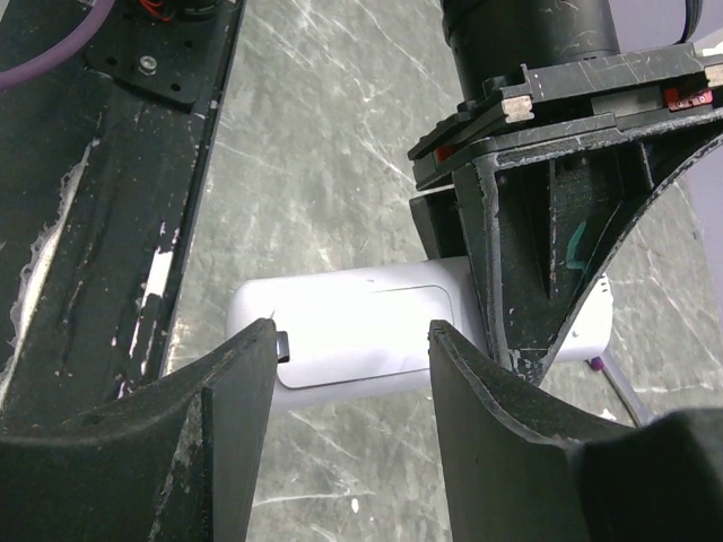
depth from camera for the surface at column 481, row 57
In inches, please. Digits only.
6.7

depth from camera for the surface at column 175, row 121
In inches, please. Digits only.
13.1

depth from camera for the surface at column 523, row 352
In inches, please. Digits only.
6.4

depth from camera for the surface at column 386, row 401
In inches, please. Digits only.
14.0

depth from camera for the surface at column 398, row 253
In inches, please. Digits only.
15.8

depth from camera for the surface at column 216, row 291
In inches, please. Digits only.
12.4

